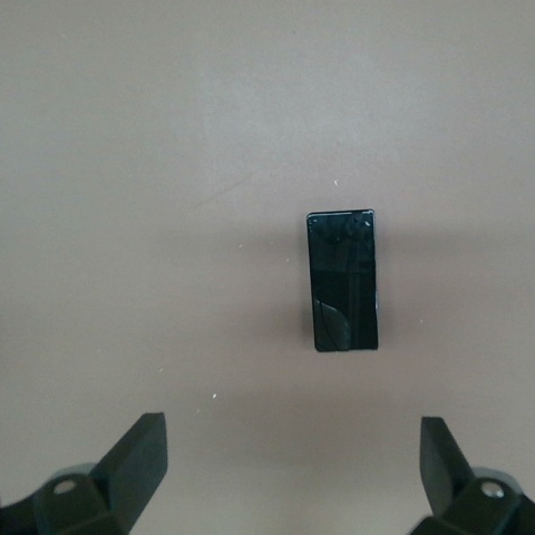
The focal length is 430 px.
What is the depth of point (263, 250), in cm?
47.0
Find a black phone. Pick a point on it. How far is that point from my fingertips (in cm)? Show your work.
Where the fingertips would meet: pixel (297, 426), depth: about 16.4 cm
Black phone: pixel (341, 236), depth: about 45.5 cm
Forward = object depth - fingertip depth = 45.5 - 16.4 = 29.1 cm
Right of the fingertips: about 2.7 cm
Down from the fingertips: about -9.4 cm
Straight-line distance = sqrt(forward^2 + right^2 + down^2) = sqrt(29.1^2 + 2.7^2 + (-9.4)^2) = 30.7 cm
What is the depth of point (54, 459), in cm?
52.9
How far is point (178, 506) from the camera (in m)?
0.543
